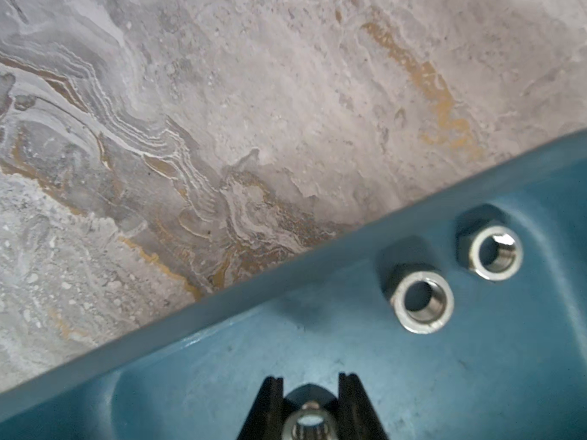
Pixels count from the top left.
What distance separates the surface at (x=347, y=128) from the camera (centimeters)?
~12.1 centimeters.
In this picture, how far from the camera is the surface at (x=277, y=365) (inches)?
~5.0 inches.
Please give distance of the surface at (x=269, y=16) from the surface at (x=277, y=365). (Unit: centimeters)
~14.0 centimeters.
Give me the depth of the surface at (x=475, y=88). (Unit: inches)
~4.5 inches.
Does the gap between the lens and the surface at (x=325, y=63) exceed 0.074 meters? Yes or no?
Yes.
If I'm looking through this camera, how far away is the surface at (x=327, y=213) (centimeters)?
~12.5 centimeters.
